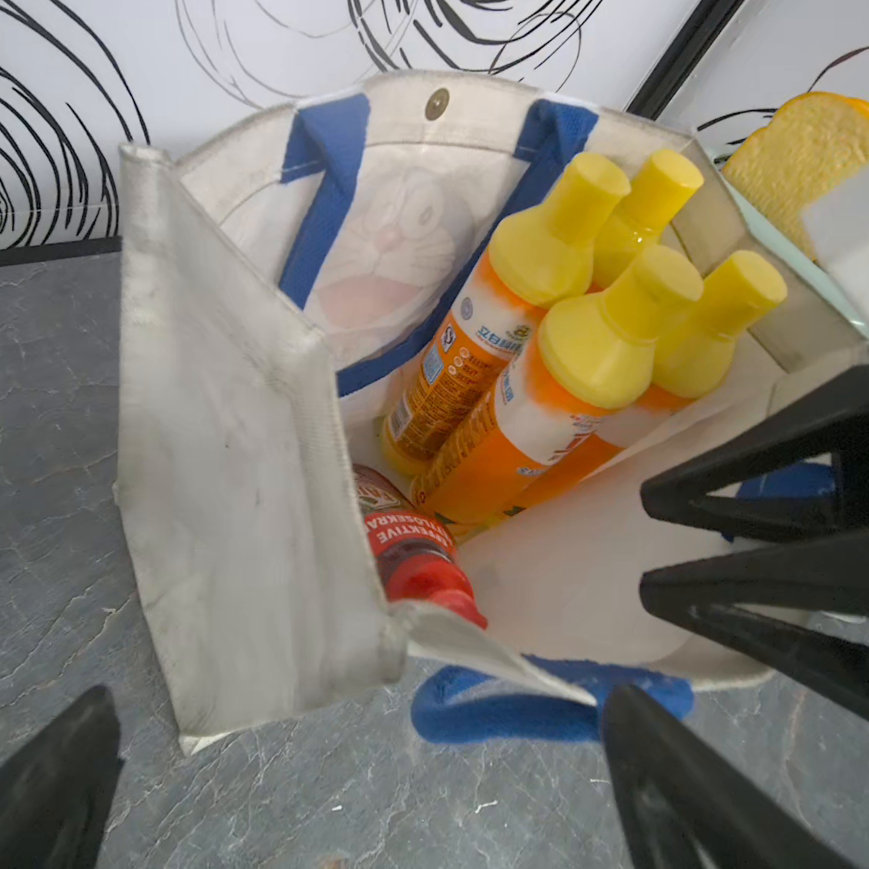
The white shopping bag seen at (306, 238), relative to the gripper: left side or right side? left
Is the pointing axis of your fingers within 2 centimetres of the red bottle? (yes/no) no
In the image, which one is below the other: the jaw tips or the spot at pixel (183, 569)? the jaw tips
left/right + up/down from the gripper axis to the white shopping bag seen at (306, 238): left: 2.4 centimetres, then up: 4.8 centimetres
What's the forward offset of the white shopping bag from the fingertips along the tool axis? 18.0 centimetres
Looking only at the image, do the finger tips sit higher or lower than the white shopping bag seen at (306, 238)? lower
